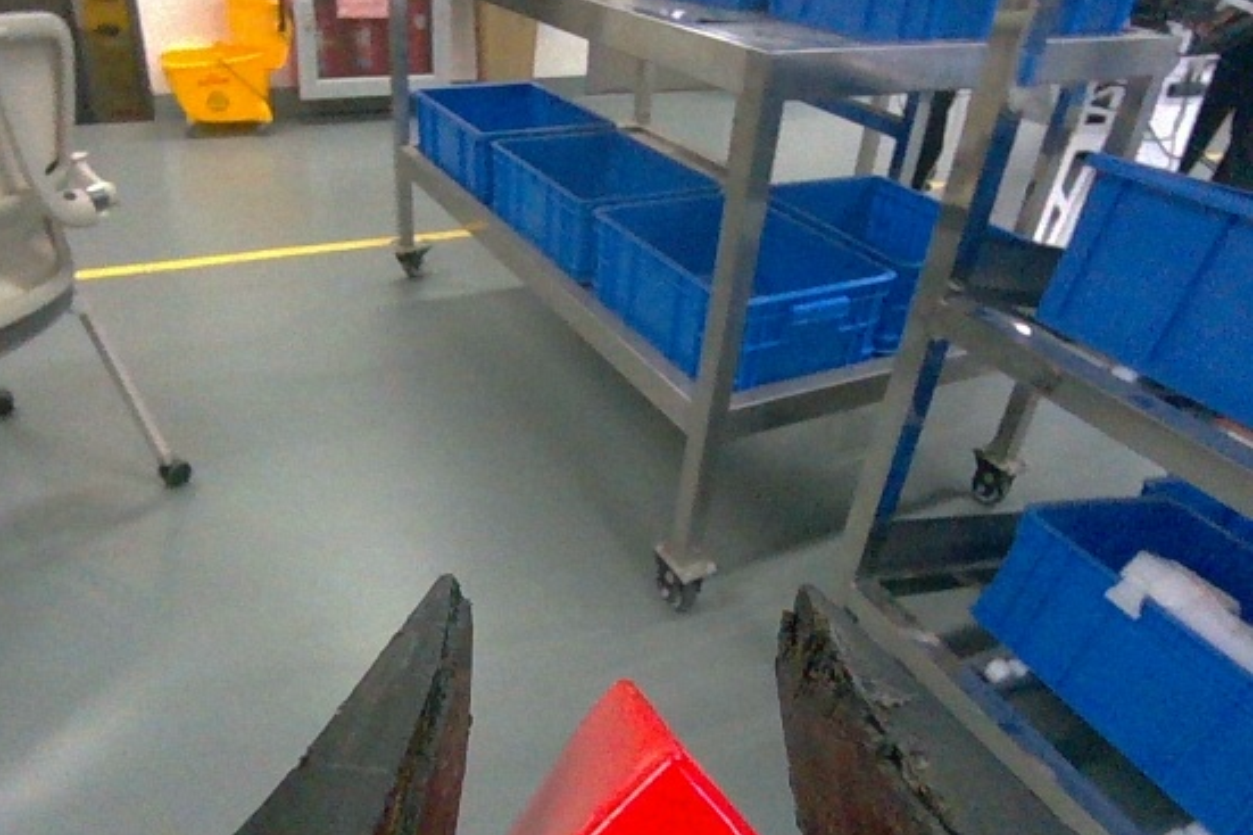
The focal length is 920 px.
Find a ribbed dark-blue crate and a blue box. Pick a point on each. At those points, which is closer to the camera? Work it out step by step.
Ribbed dark-blue crate: pixel (458, 130), depth ≈ 213.7 cm
Blue box: pixel (1149, 290), depth ≈ 86.6 cm
Comparison: 86.6 < 213.7
Closer to the camera: blue box
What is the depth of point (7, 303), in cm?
138.3
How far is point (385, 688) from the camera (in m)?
0.081
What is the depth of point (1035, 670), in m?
1.096
